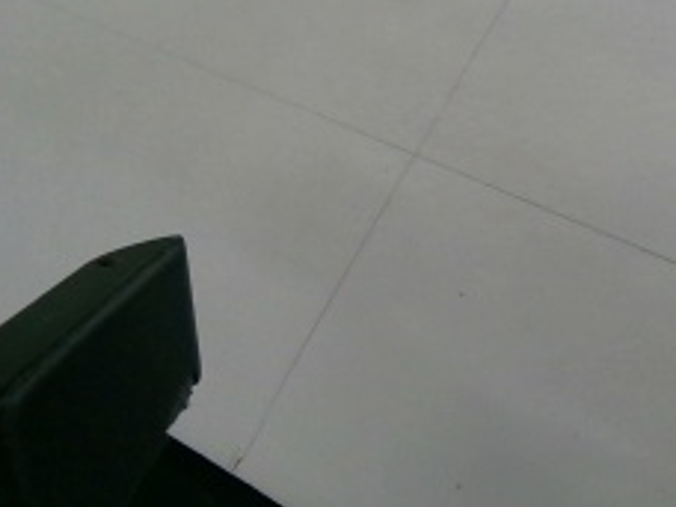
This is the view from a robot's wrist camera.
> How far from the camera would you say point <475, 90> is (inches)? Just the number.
8.4
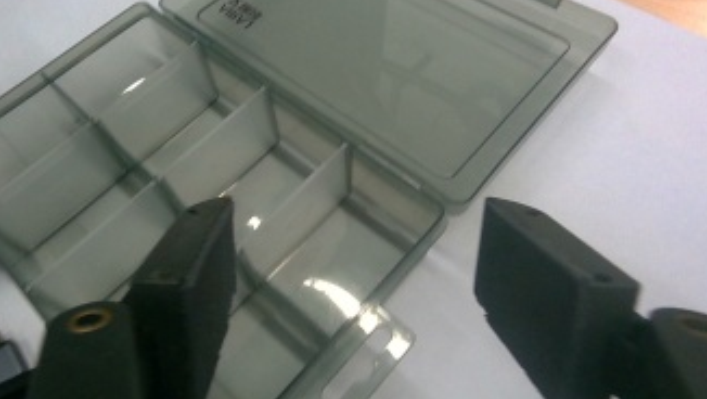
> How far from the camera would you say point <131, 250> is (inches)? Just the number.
7.8
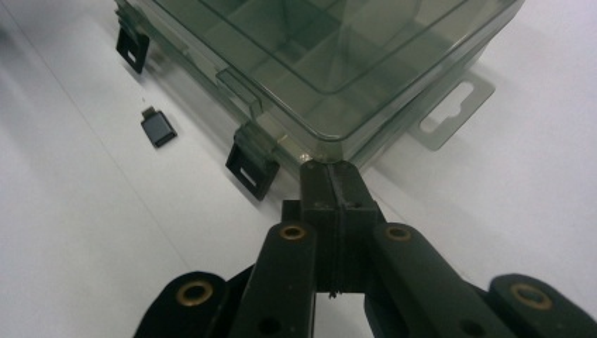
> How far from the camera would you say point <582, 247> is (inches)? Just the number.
5.3
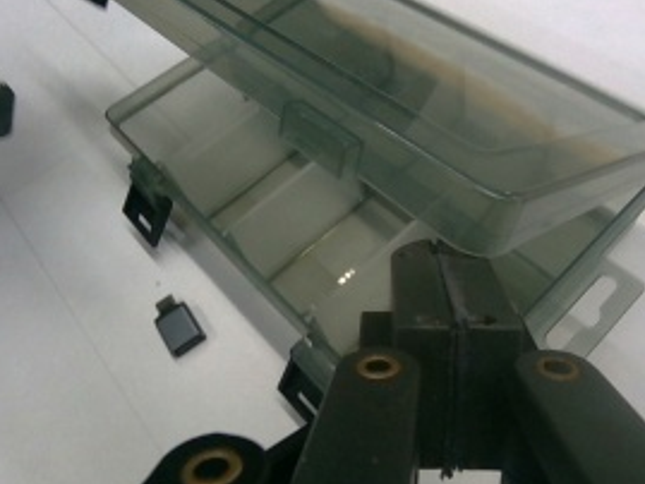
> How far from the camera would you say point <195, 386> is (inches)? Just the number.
8.2
